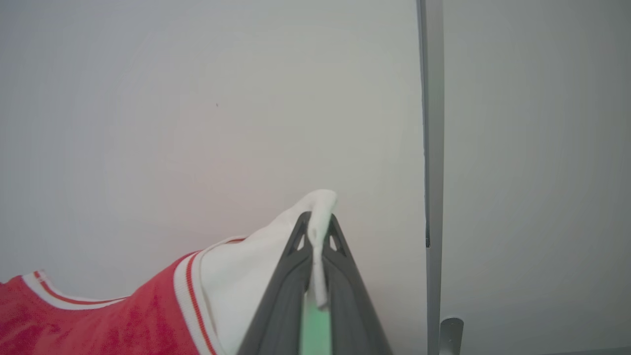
**From where this photo was taken, how far away is point 175,82 (cm)?**
Approximately 32.7 cm

